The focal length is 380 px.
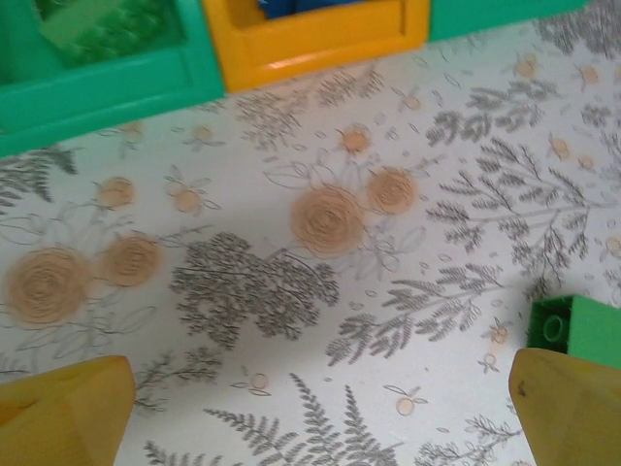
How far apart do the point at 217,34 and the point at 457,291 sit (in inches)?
7.12

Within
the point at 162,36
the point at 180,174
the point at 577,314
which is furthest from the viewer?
the point at 162,36

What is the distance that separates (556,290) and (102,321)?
0.244 meters

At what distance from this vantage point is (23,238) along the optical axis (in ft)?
0.635

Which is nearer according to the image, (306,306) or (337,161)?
(306,306)

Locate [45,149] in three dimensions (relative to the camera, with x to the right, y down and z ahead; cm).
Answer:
(-15.0, -4.7, 20.9)

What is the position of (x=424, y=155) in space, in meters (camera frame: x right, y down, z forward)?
(0.068, -0.048, 0.231)

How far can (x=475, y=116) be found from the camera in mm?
243

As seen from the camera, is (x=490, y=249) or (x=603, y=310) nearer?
(x=603, y=310)

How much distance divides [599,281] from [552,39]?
0.176m

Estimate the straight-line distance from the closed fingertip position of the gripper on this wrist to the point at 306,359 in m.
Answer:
0.100

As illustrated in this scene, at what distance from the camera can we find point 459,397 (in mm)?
190

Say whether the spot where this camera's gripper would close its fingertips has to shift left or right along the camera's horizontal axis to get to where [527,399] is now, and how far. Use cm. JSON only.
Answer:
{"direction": "right", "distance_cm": 4.8}

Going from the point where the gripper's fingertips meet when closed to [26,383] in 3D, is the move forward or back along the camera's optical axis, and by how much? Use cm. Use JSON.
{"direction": "back", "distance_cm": 1.7}

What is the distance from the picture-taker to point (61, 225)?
197 mm

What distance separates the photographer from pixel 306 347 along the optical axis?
0.626 ft

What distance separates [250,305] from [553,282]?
0.171 m

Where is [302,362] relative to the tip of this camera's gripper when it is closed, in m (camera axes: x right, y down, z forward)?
(-0.008, 0.030, 0.095)

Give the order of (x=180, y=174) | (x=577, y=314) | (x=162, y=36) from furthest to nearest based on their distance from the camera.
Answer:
1. (x=162, y=36)
2. (x=180, y=174)
3. (x=577, y=314)

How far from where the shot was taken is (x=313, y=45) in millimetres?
202

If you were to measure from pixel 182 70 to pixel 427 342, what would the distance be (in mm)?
186

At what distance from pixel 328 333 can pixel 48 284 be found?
0.143 meters

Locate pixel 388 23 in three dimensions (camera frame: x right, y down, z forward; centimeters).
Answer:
(4.2, -11.7, 20.8)

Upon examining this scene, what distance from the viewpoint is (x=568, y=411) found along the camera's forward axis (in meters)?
0.073

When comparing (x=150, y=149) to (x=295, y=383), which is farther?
(x=150, y=149)

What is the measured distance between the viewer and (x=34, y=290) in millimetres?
186

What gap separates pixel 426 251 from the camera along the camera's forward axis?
21.2 cm
